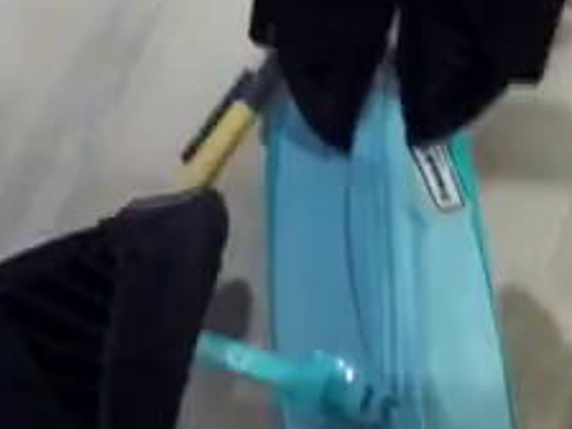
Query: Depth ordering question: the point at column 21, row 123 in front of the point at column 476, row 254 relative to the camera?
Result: No.
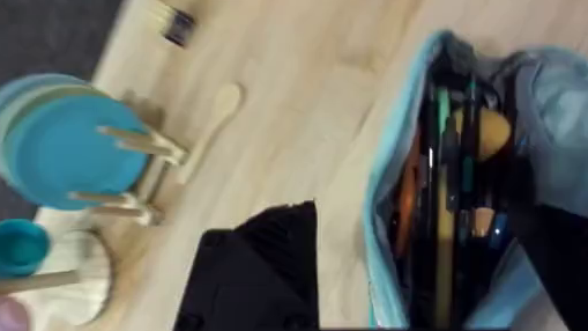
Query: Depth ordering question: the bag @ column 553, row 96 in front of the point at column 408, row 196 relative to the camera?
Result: Yes.
